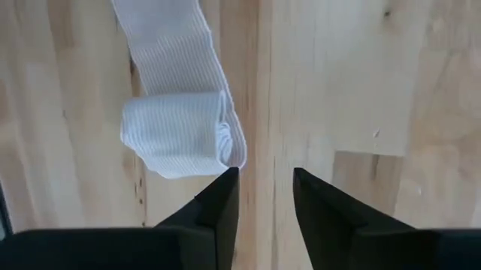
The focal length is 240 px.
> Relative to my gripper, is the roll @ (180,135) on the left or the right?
left
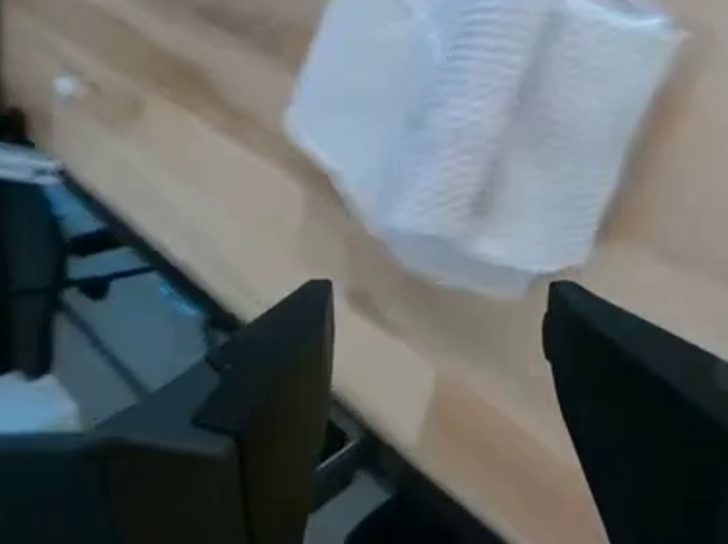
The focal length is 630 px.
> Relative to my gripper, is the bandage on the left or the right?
right
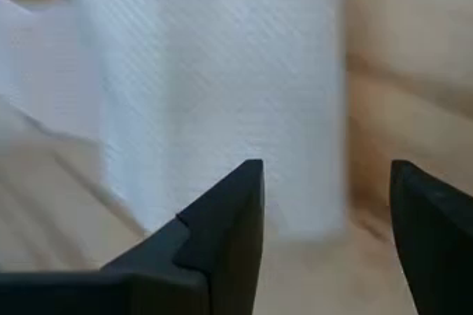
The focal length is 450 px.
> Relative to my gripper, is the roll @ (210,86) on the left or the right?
left
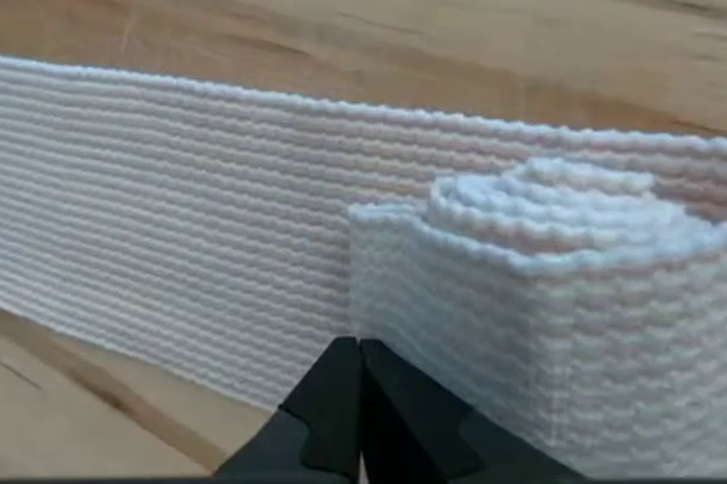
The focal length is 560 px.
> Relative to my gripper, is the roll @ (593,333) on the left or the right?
right
